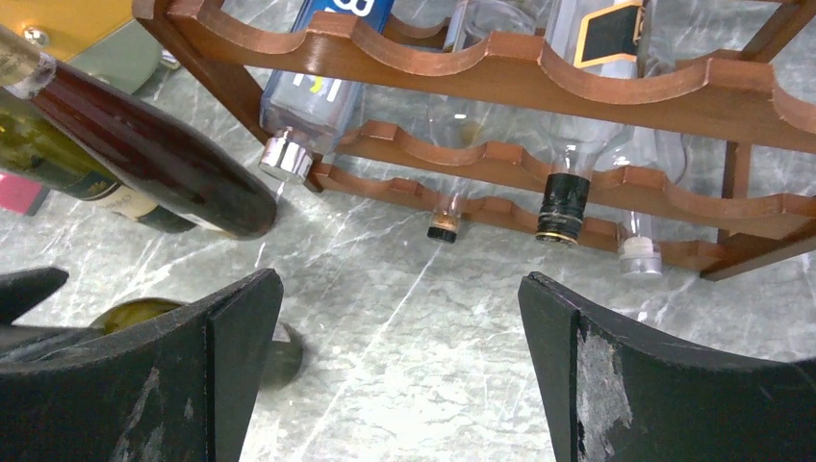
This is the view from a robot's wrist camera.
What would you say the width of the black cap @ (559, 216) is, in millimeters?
27 millimeters
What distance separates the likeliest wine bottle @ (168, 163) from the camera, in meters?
0.329 meters
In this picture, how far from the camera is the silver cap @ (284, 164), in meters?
0.290 meters
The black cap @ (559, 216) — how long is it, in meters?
0.047 meters
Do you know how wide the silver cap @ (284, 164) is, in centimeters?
3.3 centimeters
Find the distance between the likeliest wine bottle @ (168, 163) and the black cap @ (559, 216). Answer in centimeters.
29.9 centimeters
